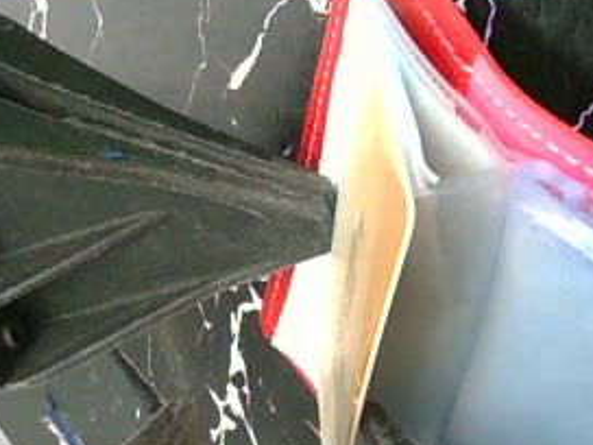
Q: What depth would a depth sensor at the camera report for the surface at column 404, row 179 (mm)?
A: 128 millimetres.
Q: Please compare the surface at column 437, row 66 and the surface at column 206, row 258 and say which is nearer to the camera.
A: The surface at column 437, row 66.
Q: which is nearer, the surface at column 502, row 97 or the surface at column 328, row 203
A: The surface at column 502, row 97.
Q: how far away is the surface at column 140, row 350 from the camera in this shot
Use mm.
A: 286 millimetres.
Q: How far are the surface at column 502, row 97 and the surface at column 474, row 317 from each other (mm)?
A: 36 millimetres.
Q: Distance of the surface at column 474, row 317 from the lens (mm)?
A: 141 millimetres.
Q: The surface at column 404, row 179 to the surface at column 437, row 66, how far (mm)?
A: 30 millimetres.
